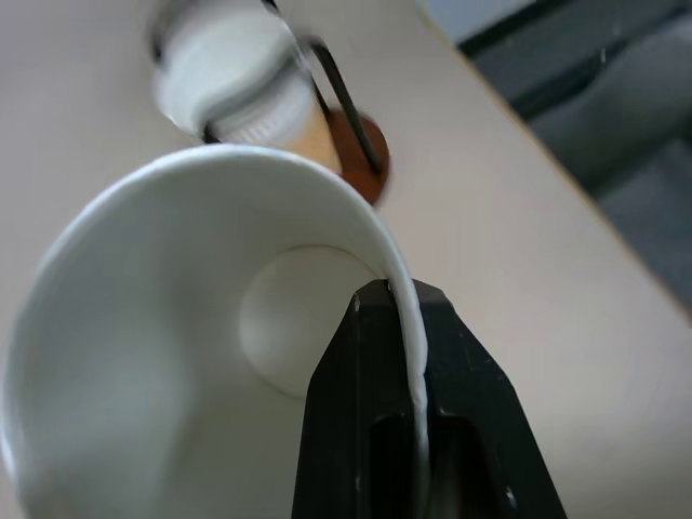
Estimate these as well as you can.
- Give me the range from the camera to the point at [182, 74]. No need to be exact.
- 8 inches
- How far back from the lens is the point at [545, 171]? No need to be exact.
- 10 inches
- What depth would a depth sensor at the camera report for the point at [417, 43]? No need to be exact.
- 12 inches
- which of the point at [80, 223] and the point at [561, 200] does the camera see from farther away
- The point at [561, 200]
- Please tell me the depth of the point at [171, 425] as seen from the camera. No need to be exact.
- 4 inches
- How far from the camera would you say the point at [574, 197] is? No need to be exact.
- 10 inches
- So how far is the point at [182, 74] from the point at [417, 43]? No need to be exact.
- 7 inches
